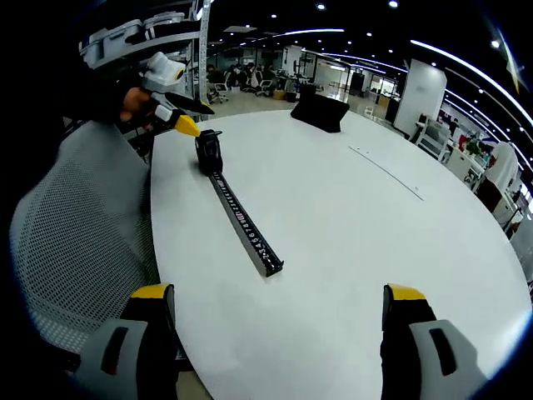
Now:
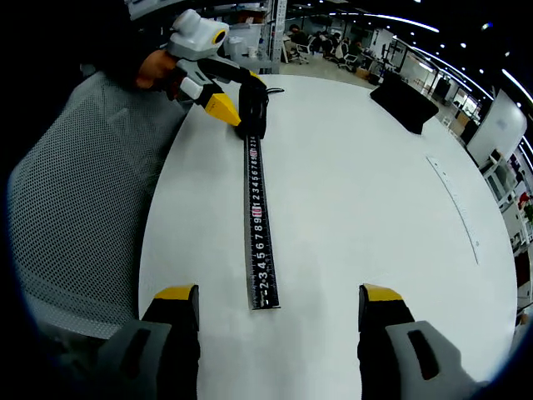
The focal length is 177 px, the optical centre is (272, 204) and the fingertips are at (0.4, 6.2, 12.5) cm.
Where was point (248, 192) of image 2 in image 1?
[229, 207]
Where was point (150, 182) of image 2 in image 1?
[141, 230]
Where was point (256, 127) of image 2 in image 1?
[215, 165]
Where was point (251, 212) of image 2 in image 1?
[237, 219]
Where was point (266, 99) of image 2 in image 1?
[217, 140]
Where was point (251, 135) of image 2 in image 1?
[213, 171]
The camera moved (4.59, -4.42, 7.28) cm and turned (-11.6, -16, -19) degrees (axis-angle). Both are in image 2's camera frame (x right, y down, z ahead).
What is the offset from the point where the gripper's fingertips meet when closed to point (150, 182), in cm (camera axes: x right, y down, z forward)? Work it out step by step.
In image 1: (141, 230)
Lens distortion: too large to triangulate
Estimated depth ≈ 23.4 cm
Right of the camera ≈ -19.7 cm
Down from the camera ≈ -3.6 cm
From the fingertips = (right, down, depth) − fingertips = (-19.7, -3.6, 23.4) − (0.4, 6.2, 12.5) = (-20.1, -9.8, 10.9) cm
Is that point where the fingertips would close? no
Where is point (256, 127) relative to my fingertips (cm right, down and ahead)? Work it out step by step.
In image 1: (215, 165)
Lens distortion: small
Without the rotation = (215, 165) rotated by (11.6, 16, 19) degrees = (285, 119)
Shift in x = 285 − 256 = 29 px
Pixels from centre = 285 − 272 = 13 px
Depth = (focal length × move right − pixels from centre × move ahead) ÷ shift = (177 × 4.59 − 13 × 7.28) ÷ 29 = (812.43 − 94.64) ÷ 29 = 717.79 ÷ 29 = 24.8 cm
Right of the camera ≈ -2.5 cm
Down from the camera ≈ -11.6 cm
From the fingertips = (right, down, depth) − fingertips = (-2.5, -11.6, 24.8) − (0.4, 6.2, 12.5) = (-2.9, -17.8, 12.3) cm
Is that point where the fingertips would close? no
